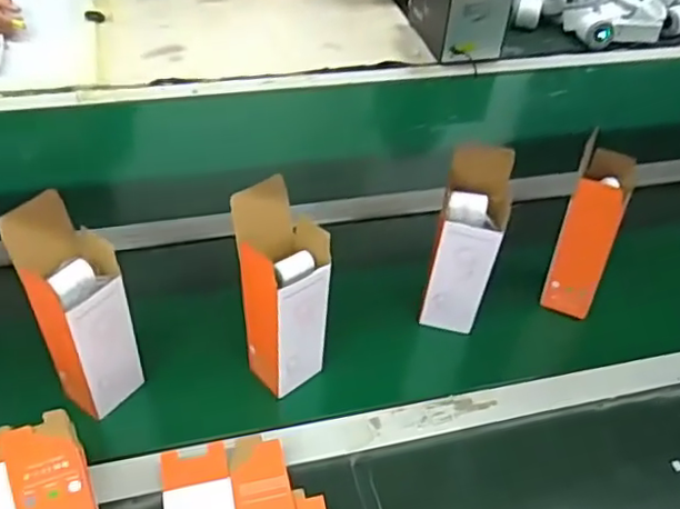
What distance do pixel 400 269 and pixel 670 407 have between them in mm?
374

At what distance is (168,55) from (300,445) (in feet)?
2.765

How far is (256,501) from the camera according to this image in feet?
2.025

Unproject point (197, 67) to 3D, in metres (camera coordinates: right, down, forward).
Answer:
(-0.260, -0.341, 1.206)

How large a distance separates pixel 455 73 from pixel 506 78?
0.112 meters

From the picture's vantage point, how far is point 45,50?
1221 millimetres

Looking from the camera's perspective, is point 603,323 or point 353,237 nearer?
point 353,237

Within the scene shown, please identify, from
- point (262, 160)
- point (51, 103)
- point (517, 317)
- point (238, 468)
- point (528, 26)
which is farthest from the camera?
point (262, 160)

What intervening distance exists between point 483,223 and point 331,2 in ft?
3.060

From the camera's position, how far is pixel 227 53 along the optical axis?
1239 millimetres

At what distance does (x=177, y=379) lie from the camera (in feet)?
2.465

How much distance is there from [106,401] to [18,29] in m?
0.866

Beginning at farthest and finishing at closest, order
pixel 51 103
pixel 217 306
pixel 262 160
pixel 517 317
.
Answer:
pixel 262 160 > pixel 51 103 > pixel 517 317 > pixel 217 306

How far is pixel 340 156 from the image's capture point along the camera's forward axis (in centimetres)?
204.4

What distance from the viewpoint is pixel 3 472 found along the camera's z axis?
545 millimetres

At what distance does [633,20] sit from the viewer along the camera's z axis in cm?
137.9

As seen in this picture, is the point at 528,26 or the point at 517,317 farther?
the point at 528,26

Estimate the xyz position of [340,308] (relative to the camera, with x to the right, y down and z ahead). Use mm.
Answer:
(1, 77, 949)

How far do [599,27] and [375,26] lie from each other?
45.5 cm

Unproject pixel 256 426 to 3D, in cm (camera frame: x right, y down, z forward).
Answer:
(-9.6, 19.6, 76.4)

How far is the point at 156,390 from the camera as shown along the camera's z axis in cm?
74.6

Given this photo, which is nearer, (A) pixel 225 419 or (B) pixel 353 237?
(A) pixel 225 419

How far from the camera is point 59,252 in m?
0.610
